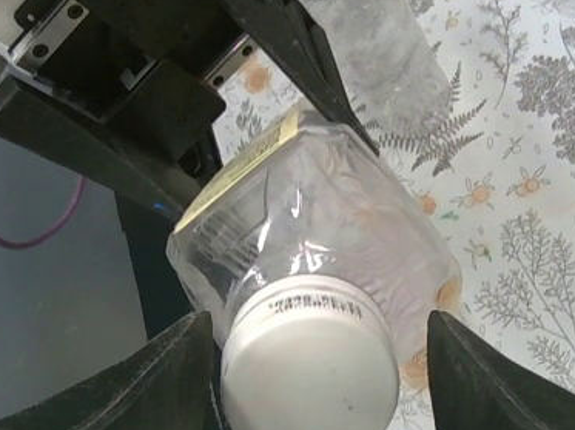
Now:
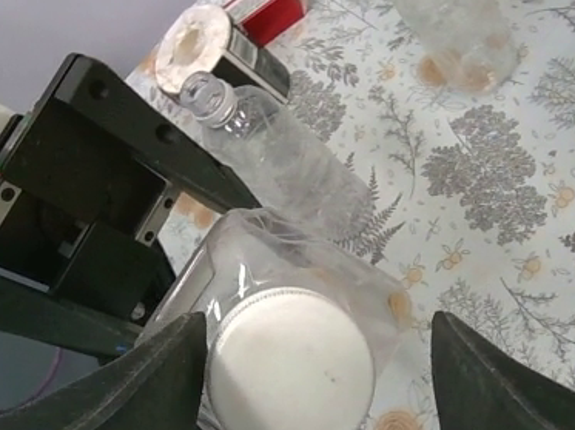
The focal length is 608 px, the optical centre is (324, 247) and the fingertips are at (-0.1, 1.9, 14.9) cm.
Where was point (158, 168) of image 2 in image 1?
[242, 25]
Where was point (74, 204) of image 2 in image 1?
[145, 35]
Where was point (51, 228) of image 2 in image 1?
[118, 50]
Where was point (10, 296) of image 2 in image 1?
[58, 126]
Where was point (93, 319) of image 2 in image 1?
[138, 169]
